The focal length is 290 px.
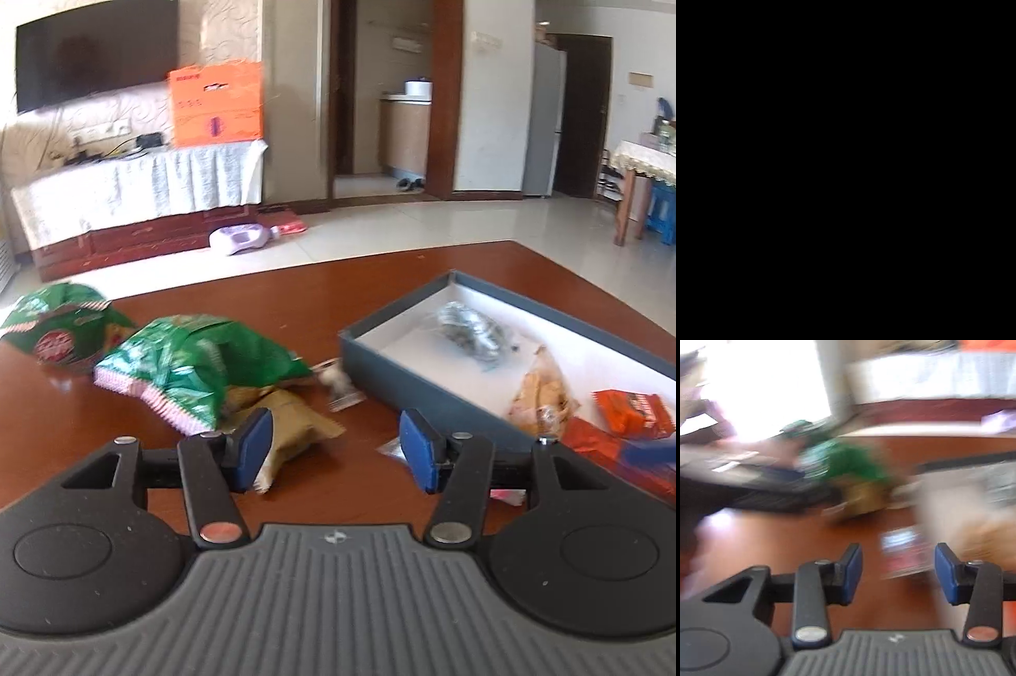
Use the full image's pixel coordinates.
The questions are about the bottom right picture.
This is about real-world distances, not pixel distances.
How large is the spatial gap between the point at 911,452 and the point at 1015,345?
148.8 cm

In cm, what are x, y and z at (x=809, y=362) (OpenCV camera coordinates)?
(-29.4, -98.0, 183.0)

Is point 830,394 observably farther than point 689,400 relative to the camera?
Yes

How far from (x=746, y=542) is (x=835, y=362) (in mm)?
2076

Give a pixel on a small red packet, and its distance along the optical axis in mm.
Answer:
(902, 554), 270 mm

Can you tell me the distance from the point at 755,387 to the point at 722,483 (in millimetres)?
2315

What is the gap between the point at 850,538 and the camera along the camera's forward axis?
0.335 metres

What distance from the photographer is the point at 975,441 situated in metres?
0.484

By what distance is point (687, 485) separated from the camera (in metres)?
0.161

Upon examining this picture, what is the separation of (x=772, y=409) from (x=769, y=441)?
1.617 metres

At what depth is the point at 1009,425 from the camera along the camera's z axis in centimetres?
151.4

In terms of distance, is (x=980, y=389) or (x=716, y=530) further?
(x=980, y=389)

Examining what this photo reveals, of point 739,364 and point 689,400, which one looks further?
point 739,364

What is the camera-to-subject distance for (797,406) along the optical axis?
6.855 feet

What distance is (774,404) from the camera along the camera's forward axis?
2178 mm

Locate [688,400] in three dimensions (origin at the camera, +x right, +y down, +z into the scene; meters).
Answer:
(-0.734, -0.446, 1.114)

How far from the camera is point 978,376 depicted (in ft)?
5.135

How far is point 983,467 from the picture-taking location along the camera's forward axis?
35.2cm
